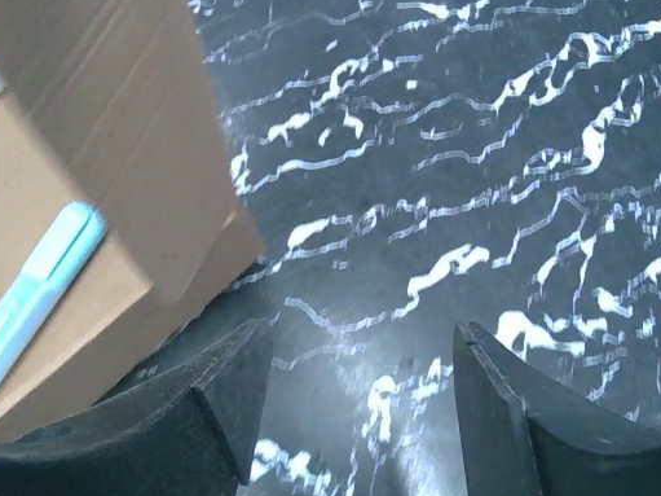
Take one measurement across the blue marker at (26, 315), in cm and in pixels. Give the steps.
Actual size ≈ 2.2 cm
Edges: (2, 298), (40, 325)
Size in the image = √((40 - 2)² + (325 - 298)²) = 47 px
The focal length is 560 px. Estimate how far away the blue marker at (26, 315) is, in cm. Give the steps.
Depth = focal length × actual size / size in the image = 560 × 2.2 / 47 = 26.2 cm
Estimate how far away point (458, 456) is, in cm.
28.9
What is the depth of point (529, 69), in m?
0.372
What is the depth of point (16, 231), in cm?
30.4
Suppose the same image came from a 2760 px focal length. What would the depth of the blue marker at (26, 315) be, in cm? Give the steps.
Depth = focal length × actual size / size in the image = 2760 × 2.2 / 47 = 129.2 cm
